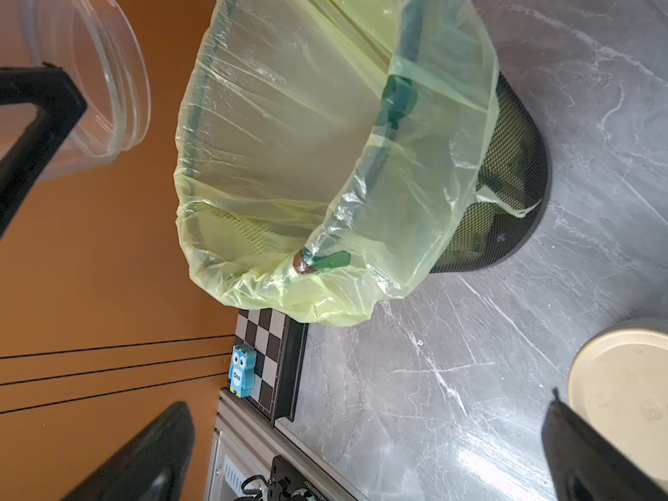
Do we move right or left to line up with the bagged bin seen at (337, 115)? left
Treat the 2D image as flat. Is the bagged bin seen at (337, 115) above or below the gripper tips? above
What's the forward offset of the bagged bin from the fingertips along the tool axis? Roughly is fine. 0.29 m
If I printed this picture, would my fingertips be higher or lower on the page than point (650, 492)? higher
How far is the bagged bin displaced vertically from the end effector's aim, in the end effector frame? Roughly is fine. 0.02 m up
